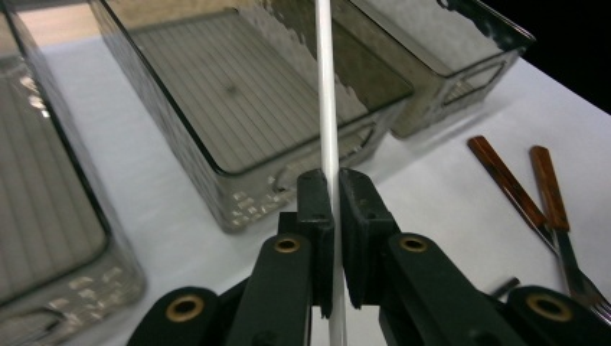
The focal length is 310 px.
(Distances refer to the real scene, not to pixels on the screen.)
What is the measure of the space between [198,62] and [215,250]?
0.20m

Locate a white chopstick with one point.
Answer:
(327, 108)

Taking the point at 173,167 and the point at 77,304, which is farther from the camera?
the point at 173,167

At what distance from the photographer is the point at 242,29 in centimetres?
35.4

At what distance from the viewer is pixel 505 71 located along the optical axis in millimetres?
319

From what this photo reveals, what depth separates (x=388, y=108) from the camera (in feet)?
0.69

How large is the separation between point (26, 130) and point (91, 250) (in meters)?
0.12

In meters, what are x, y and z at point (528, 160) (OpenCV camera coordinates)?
(0.228, -0.012, 0.314)

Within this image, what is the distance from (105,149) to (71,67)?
0.344 ft

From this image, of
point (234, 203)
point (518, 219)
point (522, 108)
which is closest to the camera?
point (234, 203)

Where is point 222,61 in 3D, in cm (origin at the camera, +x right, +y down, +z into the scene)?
(-8.3, -11.4, 31.8)

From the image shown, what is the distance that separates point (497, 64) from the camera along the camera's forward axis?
28.7 centimetres

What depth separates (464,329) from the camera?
4.6cm

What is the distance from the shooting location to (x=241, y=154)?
0.25 meters

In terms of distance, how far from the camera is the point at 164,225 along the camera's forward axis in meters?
0.21

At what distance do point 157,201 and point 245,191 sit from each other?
0.09 m

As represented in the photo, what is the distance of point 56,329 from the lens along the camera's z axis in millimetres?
147

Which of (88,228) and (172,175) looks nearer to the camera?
(88,228)
